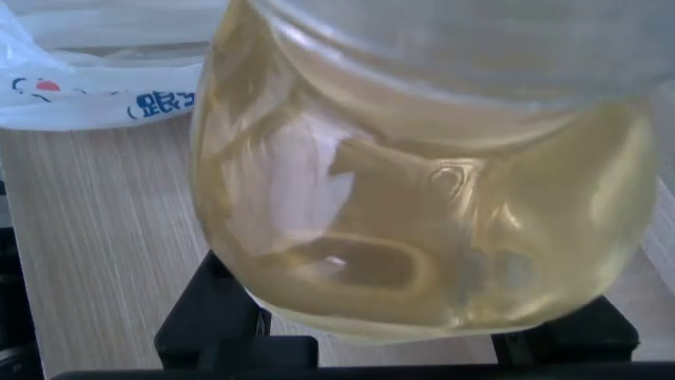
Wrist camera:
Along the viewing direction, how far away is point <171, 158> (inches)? 13.0
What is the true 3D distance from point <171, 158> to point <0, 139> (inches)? 5.0
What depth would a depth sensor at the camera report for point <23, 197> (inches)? 10.6
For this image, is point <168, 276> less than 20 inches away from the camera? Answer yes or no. Yes
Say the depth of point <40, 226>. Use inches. 10.5
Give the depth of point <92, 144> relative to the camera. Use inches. 12.1
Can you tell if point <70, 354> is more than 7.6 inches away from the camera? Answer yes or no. Yes
